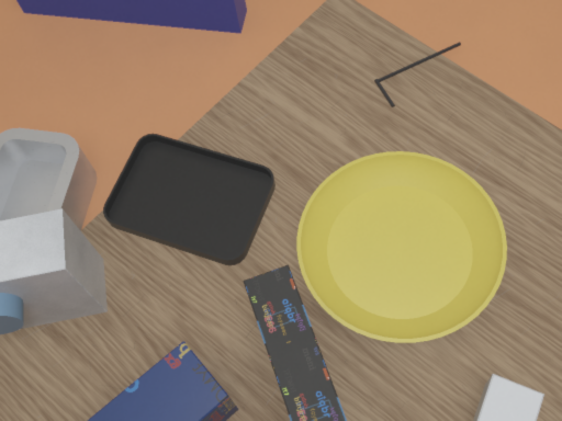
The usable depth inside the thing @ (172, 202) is 0.8 cm.
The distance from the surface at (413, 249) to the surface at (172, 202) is 16.7 cm.
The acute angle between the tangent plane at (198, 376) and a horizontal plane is 0°.
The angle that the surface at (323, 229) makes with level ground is 34°.
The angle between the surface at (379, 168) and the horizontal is 40°.
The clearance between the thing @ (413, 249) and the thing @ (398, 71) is 4.8 cm.
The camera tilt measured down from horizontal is 64°.
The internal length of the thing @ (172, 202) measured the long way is 10.1 cm.
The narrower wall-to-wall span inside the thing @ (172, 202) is 7.0 cm.
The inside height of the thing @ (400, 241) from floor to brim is 1.4 cm.
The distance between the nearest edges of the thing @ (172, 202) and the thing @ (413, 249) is 2.9 cm.
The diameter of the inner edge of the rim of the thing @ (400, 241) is 12.7 cm.
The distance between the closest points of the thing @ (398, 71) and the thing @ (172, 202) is 10.0 cm.
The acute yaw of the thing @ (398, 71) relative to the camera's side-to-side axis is 26°.
